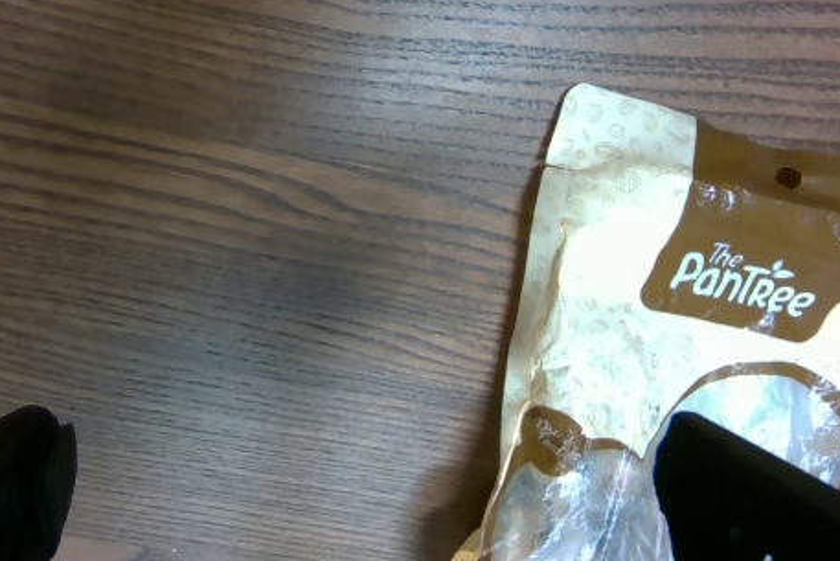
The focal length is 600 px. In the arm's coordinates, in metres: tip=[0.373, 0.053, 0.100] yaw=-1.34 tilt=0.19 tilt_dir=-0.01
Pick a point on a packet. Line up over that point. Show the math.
Packet: pixel (728, 278)
Where the gripper would land: (331, 247)
Offset right in the picture ~ 0.129 m
Offset up in the picture ~ -0.007 m
Picture right, in the arm's axes = (cos(yaw), sin(yaw)) = (cos(-1.34), sin(-1.34)) = (0.229, -0.973)
Picture up, in the arm's axes = (-sin(yaw), cos(yaw)) = (0.973, 0.229)
Move = offset right * picture right + offset up * picture up = 0.129 * (0.229, -0.973) + (-0.007) * (0.973, 0.229) = (0.023, -0.127) m
Goal = tip + move = (0.373, 0.053) + (0.023, -0.127) = (0.396, -0.074) m
Length of the move = sqrt(0.023**2 + (-0.127)**2) = 0.129 m
Already lined up (within 0.02 m)? 0.129 >= 0.02, so no
